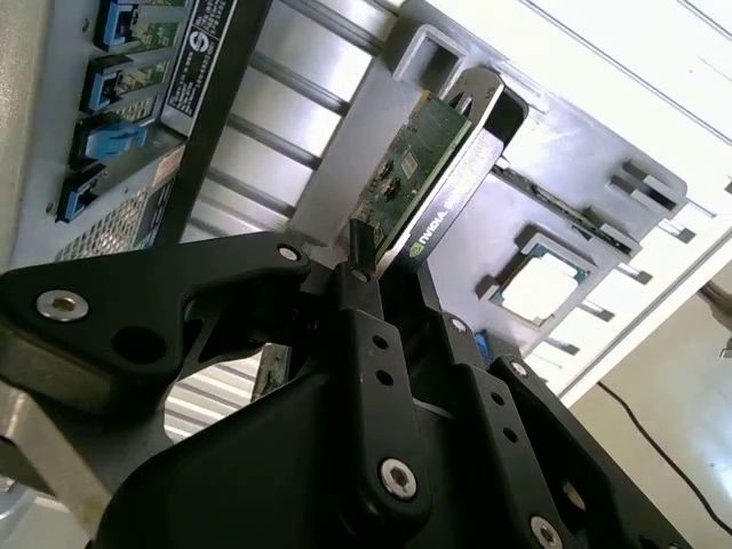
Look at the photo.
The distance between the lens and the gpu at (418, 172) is 13.5 centimeters.
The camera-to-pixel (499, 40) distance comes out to 25.5 centimeters.
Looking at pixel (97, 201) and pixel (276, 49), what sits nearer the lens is pixel (97, 201).
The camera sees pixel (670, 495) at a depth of 178.8 centimeters.
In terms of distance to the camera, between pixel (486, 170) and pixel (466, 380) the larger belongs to pixel (486, 170).
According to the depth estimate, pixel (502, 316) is 34.3 centimeters from the camera.
